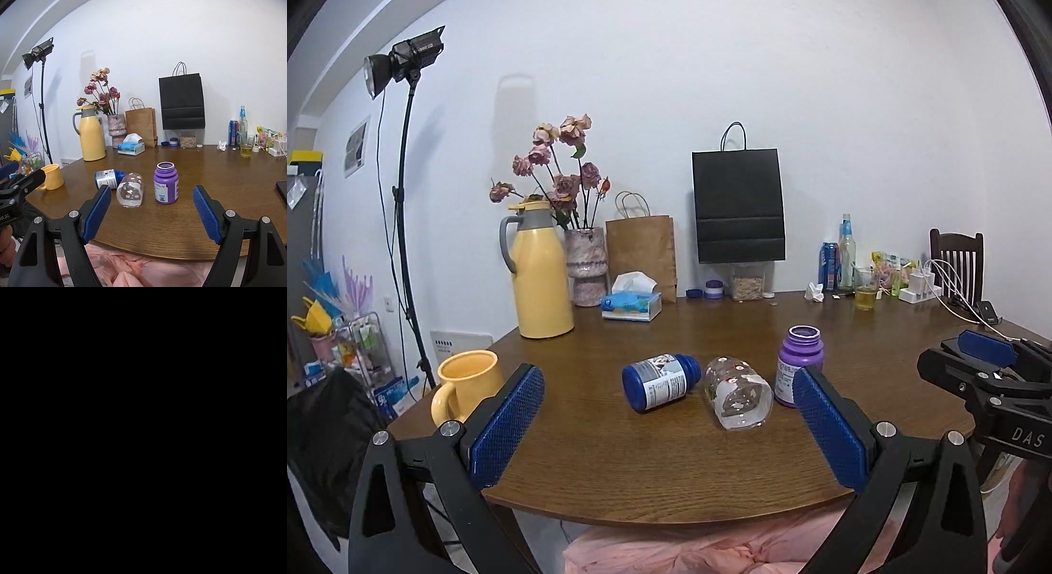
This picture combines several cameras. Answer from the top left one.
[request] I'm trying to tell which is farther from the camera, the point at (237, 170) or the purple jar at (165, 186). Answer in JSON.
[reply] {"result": "point at (237, 170)"}
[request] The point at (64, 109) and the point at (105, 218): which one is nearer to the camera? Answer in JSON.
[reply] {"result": "point at (105, 218)"}
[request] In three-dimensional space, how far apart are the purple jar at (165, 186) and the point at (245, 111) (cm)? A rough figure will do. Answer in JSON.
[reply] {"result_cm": 79}
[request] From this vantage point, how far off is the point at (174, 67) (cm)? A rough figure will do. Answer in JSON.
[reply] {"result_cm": 79}
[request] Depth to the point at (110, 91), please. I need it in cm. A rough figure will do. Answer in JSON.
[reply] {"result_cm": 79}
